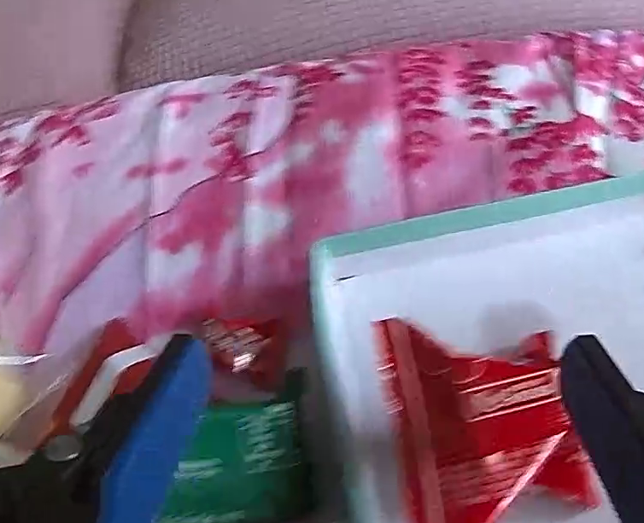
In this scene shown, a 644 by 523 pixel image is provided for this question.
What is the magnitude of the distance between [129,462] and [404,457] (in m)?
0.08

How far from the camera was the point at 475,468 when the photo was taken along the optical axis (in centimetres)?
12.8

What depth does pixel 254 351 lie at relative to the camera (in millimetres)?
200

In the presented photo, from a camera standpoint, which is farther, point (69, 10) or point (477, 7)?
point (69, 10)

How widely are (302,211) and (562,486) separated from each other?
15.6cm

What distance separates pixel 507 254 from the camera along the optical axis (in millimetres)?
210

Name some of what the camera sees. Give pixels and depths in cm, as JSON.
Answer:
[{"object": "red Roter Kiss packet", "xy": [470, 436], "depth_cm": 13.3}]

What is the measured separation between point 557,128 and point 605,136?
0.03m

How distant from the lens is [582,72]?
0.839 ft

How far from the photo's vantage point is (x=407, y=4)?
1.012ft

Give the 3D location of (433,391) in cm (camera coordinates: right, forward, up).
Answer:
(3.1, 14.2, -3.7)

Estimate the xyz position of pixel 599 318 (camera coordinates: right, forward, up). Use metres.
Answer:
(0.112, 0.193, -0.026)

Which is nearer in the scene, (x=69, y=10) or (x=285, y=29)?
(x=285, y=29)

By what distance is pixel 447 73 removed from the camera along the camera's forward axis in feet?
0.88

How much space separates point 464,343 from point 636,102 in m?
0.17

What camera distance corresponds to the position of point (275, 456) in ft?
0.53

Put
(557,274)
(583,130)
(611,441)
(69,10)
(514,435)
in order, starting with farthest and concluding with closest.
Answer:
(69,10), (583,130), (557,274), (514,435), (611,441)

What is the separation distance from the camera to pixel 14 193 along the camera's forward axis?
10.29 inches
